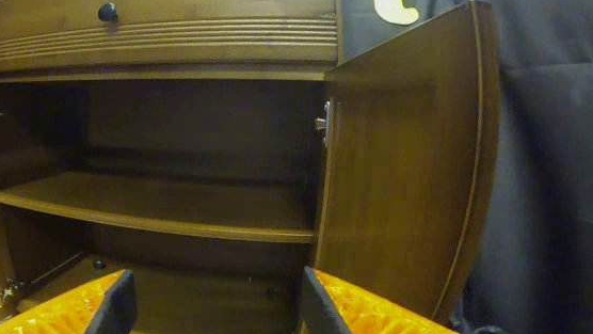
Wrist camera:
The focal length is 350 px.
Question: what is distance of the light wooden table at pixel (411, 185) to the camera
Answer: no light wooden table in view

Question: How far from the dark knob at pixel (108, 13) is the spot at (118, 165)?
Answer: 15.5in

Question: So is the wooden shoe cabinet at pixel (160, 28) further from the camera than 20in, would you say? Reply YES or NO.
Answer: NO

